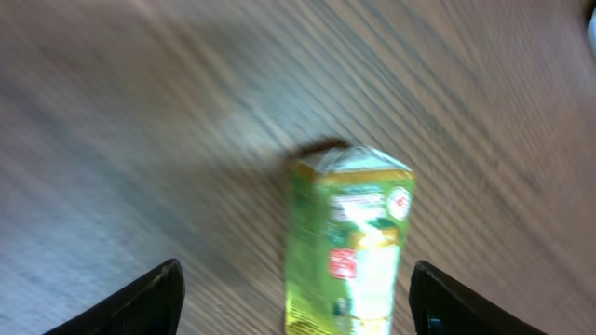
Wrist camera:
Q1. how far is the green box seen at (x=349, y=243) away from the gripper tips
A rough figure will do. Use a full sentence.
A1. From the fingertips, the distance to the green box seen at (x=349, y=243) comes to 5 centimeters.

